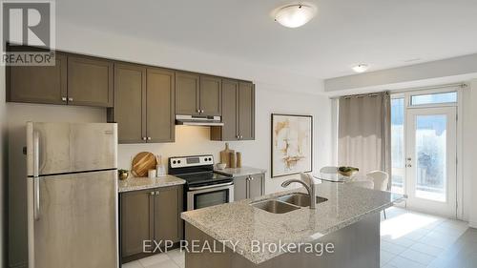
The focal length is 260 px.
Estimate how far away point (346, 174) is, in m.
4.148
